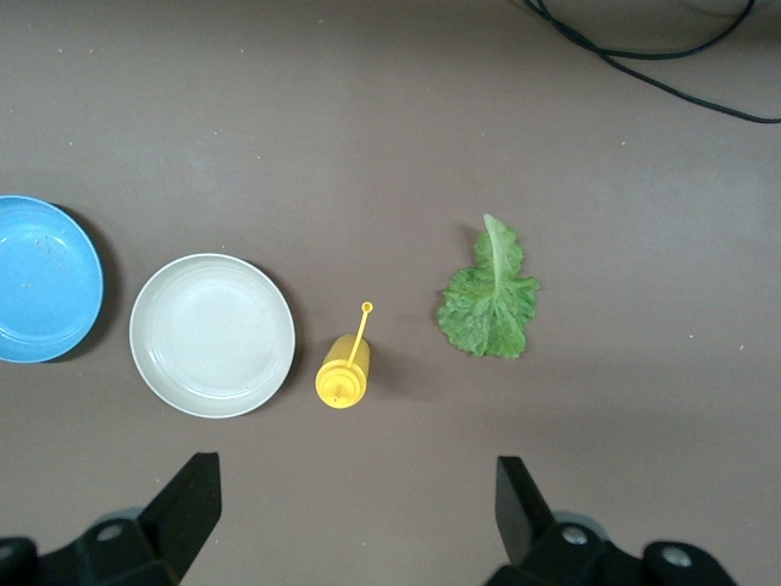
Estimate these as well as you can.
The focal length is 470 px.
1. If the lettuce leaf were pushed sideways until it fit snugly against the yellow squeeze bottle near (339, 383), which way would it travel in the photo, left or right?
left
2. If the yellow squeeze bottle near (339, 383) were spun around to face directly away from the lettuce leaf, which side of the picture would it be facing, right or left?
left
